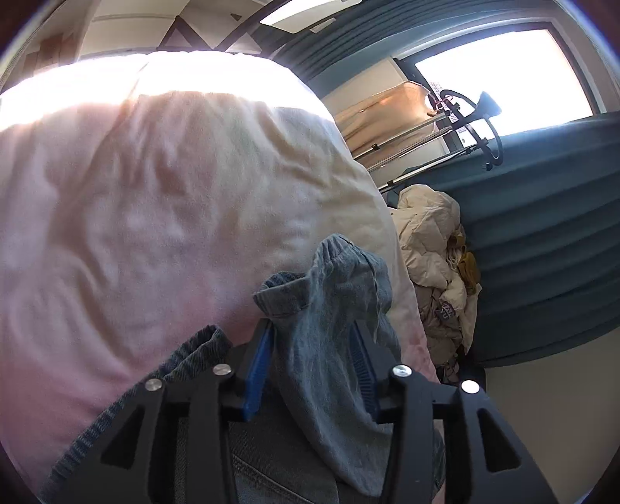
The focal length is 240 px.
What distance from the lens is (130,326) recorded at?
0.340 feet

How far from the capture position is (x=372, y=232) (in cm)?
31.4

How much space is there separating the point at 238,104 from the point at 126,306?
0.197 m

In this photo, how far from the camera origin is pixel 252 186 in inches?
7.48

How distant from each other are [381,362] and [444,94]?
3.909ft

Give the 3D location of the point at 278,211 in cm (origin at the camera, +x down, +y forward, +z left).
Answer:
(-4.9, 21.2, 2.8)

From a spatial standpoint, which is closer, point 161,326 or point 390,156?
point 161,326

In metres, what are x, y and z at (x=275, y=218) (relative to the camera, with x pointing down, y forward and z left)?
(-0.041, 0.208, 0.031)

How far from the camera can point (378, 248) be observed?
0.317 metres

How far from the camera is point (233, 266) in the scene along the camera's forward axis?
0.171m

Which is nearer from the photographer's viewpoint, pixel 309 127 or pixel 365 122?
pixel 309 127

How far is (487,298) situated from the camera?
1269mm

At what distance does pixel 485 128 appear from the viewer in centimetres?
67.1

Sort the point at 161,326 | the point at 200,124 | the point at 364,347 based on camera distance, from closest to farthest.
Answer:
the point at 364,347 < the point at 161,326 < the point at 200,124

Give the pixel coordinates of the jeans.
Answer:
[333,349]

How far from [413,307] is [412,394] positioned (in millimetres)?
387

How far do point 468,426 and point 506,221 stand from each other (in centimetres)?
148.0

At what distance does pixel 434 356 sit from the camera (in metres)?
1.001
